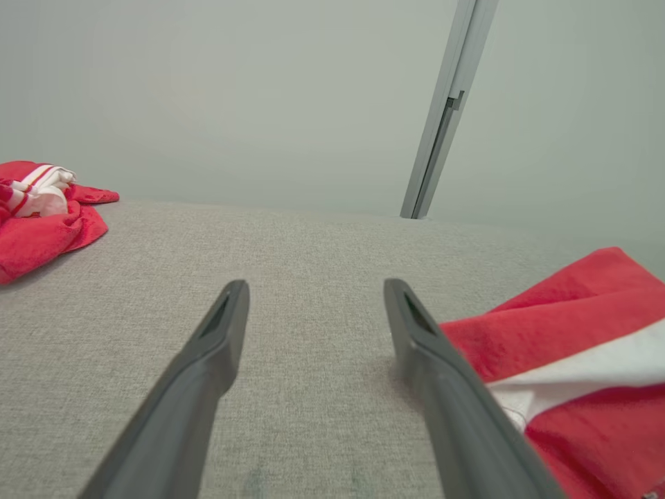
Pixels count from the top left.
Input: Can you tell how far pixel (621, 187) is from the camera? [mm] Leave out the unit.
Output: 761
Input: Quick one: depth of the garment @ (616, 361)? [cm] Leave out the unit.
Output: 15.7
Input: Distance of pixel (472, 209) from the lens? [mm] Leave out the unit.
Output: 770
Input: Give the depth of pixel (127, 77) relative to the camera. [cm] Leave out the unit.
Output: 53.9
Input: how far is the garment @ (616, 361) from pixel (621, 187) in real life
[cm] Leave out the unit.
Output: 81.8
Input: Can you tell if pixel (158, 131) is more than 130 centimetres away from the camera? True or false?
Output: false
